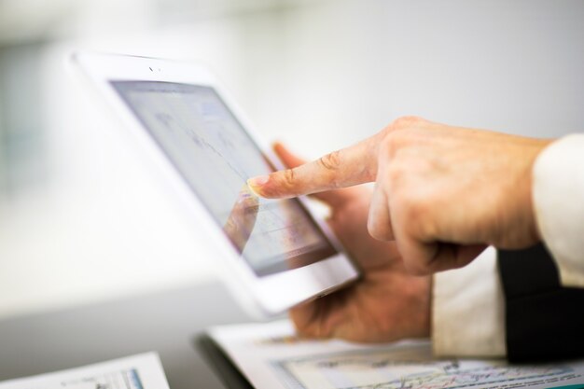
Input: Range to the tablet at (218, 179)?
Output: 57.1 centimeters
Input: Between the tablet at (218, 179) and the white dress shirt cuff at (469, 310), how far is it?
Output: 19.1 centimeters
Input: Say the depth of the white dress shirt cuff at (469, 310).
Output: 64.1 centimeters
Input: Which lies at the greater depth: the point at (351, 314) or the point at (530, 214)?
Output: The point at (351, 314)
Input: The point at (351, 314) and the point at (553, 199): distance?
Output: 23.1 centimeters
